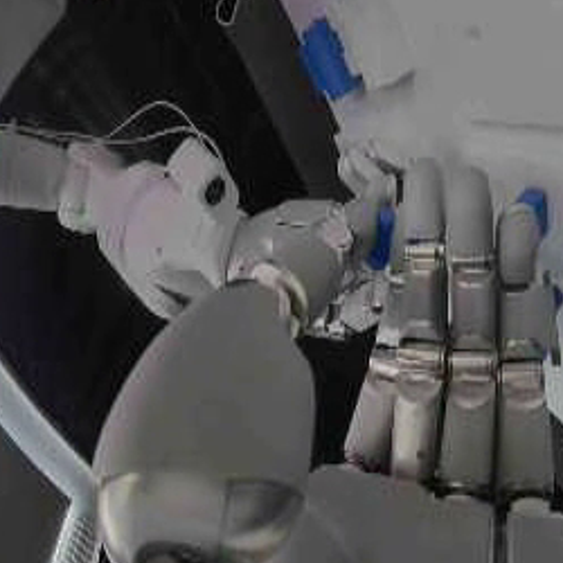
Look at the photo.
[INFO] estimated depth of the surface at (451, 133): 0.17 m
[INFO] estimated depth of the surface at (489, 64): 0.11 m
[INFO] estimated depth of the surface at (433, 23): 0.13 m
[INFO] estimated depth of the surface at (381, 12): 0.16 m
[INFO] estimated depth of the surface at (334, 68): 0.23 m
